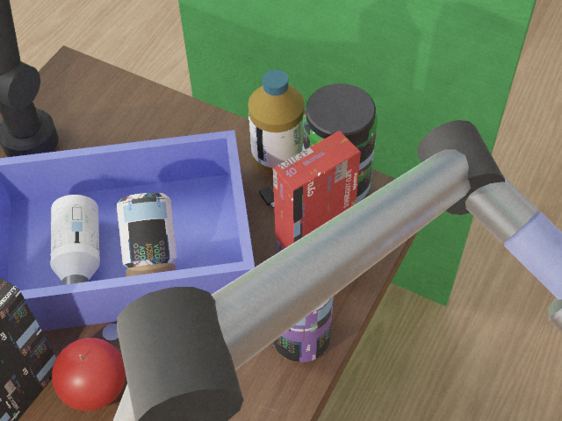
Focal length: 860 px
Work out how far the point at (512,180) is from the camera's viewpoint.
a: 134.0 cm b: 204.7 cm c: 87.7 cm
b

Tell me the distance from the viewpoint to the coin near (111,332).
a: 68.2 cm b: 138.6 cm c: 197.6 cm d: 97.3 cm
d

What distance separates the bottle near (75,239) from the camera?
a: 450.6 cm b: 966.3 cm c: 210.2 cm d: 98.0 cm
d

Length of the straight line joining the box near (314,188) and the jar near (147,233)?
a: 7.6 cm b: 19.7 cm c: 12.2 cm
b

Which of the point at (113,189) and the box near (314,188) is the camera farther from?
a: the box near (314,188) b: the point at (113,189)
b

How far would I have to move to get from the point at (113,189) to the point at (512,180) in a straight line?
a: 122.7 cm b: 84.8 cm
a

